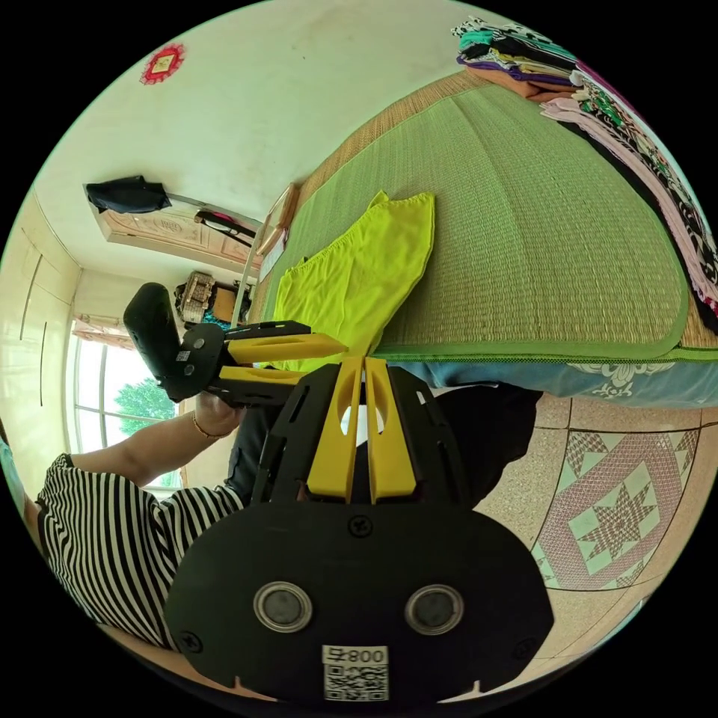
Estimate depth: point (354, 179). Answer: Approx. 591 mm.
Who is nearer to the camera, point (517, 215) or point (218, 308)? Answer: Point (517, 215).
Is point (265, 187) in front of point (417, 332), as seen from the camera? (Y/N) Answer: N.
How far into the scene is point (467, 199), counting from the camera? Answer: Approx. 286 mm.
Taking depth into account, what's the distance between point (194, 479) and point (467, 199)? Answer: Approx. 4958 mm.
